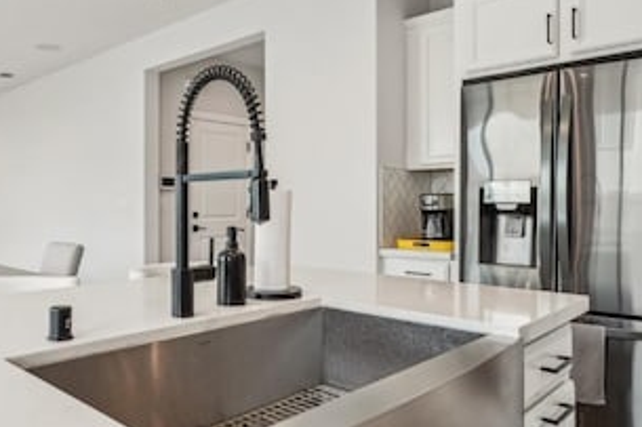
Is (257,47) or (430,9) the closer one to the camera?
(430,9)

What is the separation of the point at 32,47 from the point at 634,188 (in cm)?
510

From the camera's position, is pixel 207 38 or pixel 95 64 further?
pixel 95 64

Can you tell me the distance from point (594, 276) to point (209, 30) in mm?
3230

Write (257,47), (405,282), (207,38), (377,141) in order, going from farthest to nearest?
(257,47) > (207,38) > (377,141) > (405,282)

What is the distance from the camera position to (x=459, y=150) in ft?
9.86

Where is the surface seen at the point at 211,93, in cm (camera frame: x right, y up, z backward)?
(-113, 122, -551)

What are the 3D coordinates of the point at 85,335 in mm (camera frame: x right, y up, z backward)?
(-438, -225, -980)

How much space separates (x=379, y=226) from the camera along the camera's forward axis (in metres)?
3.40

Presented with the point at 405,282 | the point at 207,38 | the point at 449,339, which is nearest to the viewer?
the point at 449,339

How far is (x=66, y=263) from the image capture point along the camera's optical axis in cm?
382

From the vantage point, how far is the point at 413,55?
3523 millimetres

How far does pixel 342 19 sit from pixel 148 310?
277 centimetres

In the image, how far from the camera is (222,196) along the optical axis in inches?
217

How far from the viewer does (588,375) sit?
228 cm

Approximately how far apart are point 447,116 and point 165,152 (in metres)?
2.77

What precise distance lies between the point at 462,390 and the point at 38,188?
6484 millimetres

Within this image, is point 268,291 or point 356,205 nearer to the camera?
point 268,291

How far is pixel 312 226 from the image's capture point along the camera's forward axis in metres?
3.69

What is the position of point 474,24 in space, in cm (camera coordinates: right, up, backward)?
(78, 100, -307)

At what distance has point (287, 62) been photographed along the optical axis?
12.6 feet

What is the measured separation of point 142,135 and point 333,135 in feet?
7.11

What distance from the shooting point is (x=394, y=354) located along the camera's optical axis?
1.37m
